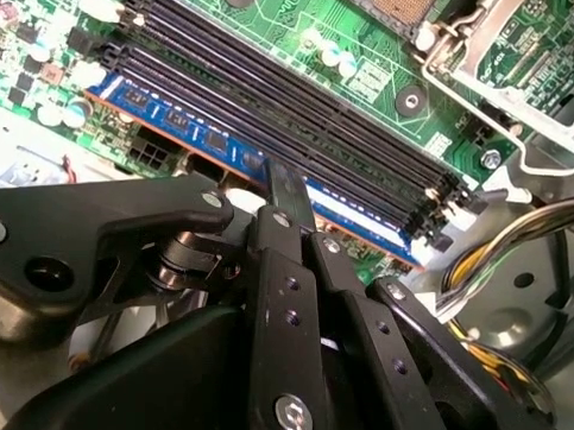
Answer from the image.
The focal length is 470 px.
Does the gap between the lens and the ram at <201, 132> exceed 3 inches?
yes
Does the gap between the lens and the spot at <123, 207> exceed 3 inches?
yes
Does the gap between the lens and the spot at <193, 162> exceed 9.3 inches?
no
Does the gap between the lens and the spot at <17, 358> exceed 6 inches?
no
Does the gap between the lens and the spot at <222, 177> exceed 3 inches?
yes
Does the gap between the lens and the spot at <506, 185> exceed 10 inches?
no
